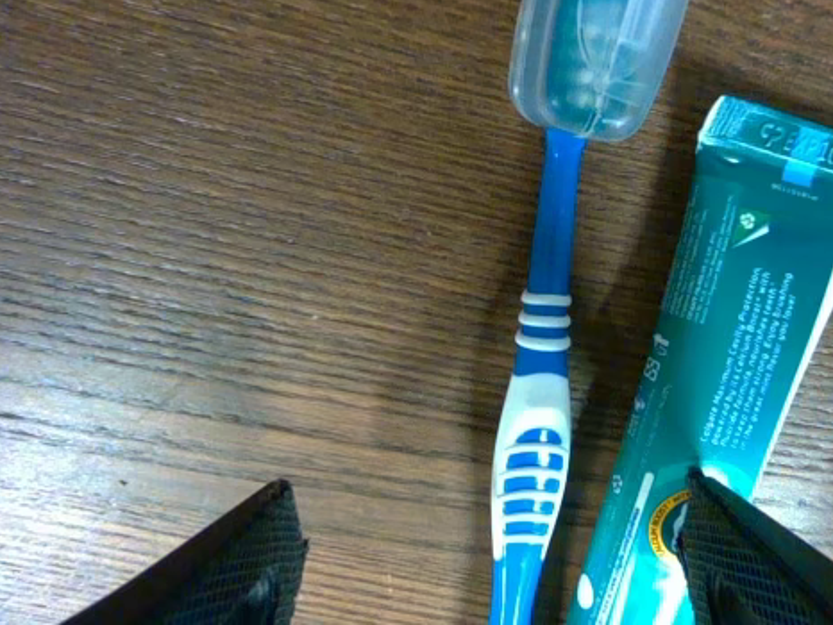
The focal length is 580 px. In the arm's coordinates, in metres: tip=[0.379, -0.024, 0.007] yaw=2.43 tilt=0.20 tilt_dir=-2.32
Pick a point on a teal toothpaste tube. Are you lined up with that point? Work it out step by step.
Teal toothpaste tube: at (794, 181)
Where the gripper would land: (490, 499)
Offset right in the image ≈ 0.046 m
Offset up in the image ≈ 0.052 m
Image right, in the arm's axes = (cos(yaw), sin(yaw)) = (cos(2.43), sin(2.43)) = (-0.757, 0.653)
Image up, in the arm's axes = (-sin(yaw), cos(yaw)) = (-0.653, -0.757)
Move = offset right × image right + offset up × image up = 0.046 × (-0.757, 0.653) + 0.052 × (-0.653, -0.757) = (-0.069, -0.009) m
Target = tip + move = (0.379, -0.024) + (-0.069, -0.009) = (0.310, -0.033) m
Length of the move = √((-0.069)² + (-0.009)²) = 0.070 m
Lined up (within 0.02 m)? 0.070 ≥ 0.02, so no
